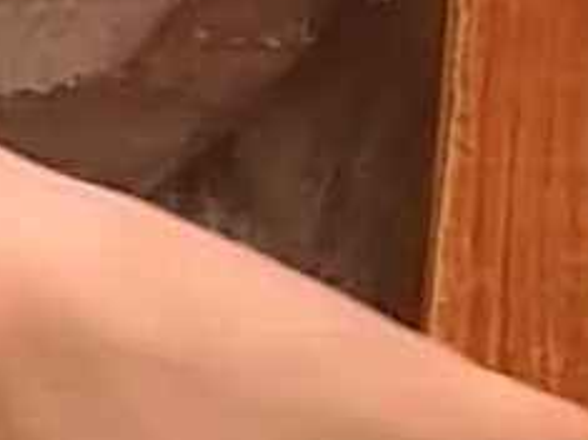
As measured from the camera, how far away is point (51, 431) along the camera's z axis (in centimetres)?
16.2

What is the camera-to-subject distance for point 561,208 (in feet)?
0.90

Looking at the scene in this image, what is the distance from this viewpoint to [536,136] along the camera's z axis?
277 millimetres

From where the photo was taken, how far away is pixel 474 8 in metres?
0.28

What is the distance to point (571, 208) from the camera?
273 mm

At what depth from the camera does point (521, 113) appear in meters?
0.28

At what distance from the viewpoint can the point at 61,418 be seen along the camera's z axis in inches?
6.39

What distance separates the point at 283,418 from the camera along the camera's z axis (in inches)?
6.43

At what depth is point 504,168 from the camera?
27.6cm
